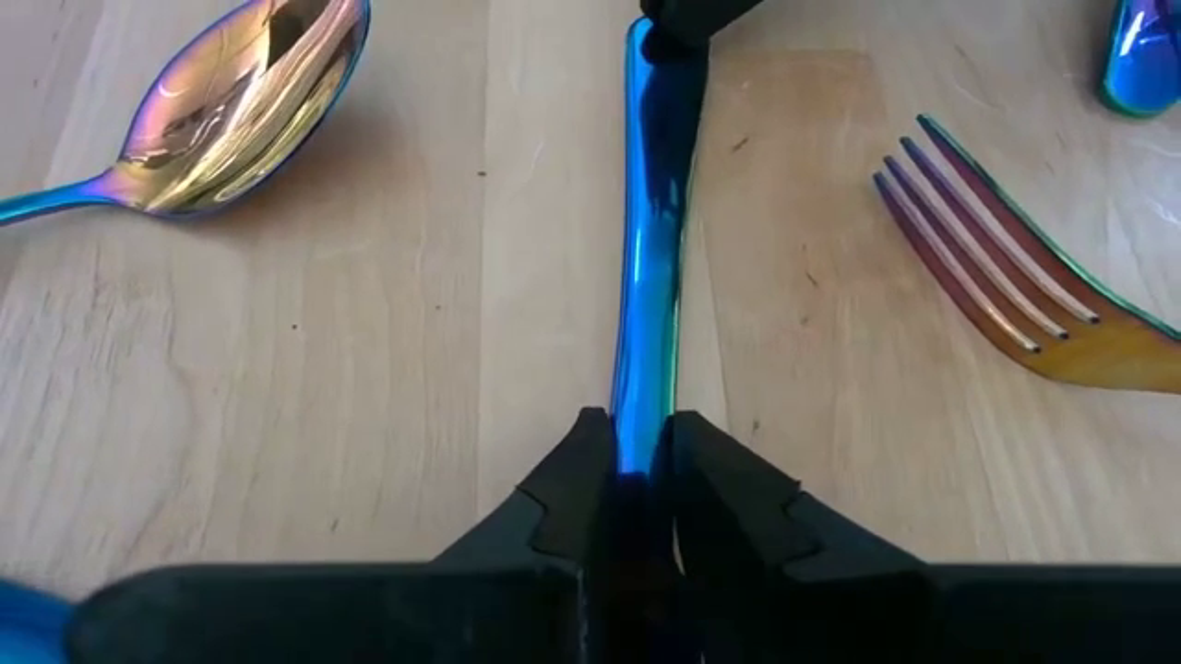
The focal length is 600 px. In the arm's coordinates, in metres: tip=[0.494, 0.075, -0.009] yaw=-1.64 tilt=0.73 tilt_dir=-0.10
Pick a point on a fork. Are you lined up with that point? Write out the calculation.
Fork: pixel (1006, 277)
Where the gripper would land, going straight down: (650, 441)
Gap right in the picture ≈ 0.064 m
Gap up in the picture ≈ 0.029 m
Picture right, in the arm's axes = (cos(yaw), sin(yaw)) = (cos(-1.64), sin(-1.64)) = (-0.069, -0.998)
Picture up, in the arm's axes = (-sin(yaw), cos(yaw)) = (0.998, -0.069)
Move = gap right × picture right + gap up × picture up = 0.064 × (-0.069, -0.998) + 0.029 × (0.998, -0.069) = (0.025, -0.066) m
Target = tip + move = (0.494, 0.075) + (0.025, -0.066) = (0.519, 0.009) m
Distance to move = √(0.025² + (-0.066)²) = 0.071 m
Lined up (within 0.02 m)? 0.071 ≥ 0.02, so no
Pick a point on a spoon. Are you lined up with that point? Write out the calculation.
Spoon: pixel (242, 102)
Where the gripper would land, going straight down: (650, 441)
Gap right in the picture ≈ -0.078 m
Gap up in the picture ≈ 0.062 m
Picture right, in the arm's axes = (cos(yaw), sin(yaw)) = (cos(-1.64), sin(-1.64)) = (-0.069, -0.998)
Picture up, in the arm's axes = (-sin(yaw), cos(yaw)) = (0.998, -0.069)
Move = gap right × picture right + gap up × picture up = -0.078 × (-0.069, -0.998) + 0.062 × (0.998, -0.069) = (0.067, 0.074) m
Target = tip + move = (0.494, 0.075) + (0.067, 0.074) = (0.561, 0.149) m
Distance to move = √(0.067² + 0.074²) = 0.100 m
Lined up (within 0.02 m)? 0.100 ≥ 0.02, so no
